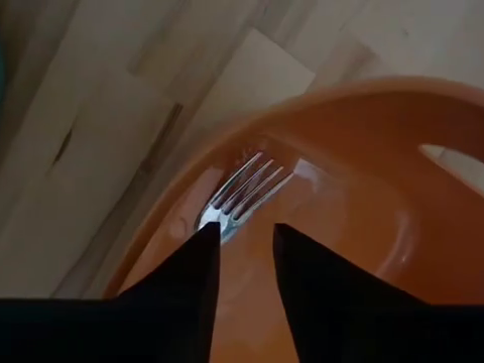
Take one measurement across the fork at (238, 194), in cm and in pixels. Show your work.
True size ≈ 2.3 cm
Edge pixels: (226, 182), (254, 211)
Size in the image = √((254 - 226)² + (211 - 182)²) = 40 px
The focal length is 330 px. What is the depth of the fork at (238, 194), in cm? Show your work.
Distance = focal length × true size / size in the image = 330 × 2.3 / 40 = 19.0 cm
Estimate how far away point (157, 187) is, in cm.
17.9
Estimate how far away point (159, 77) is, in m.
0.161
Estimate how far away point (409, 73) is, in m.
0.176
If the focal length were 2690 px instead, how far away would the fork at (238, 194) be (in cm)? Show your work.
Distance = focal length × true size / size in the image = 2690 × 2.3 / 40 = 154.7 cm
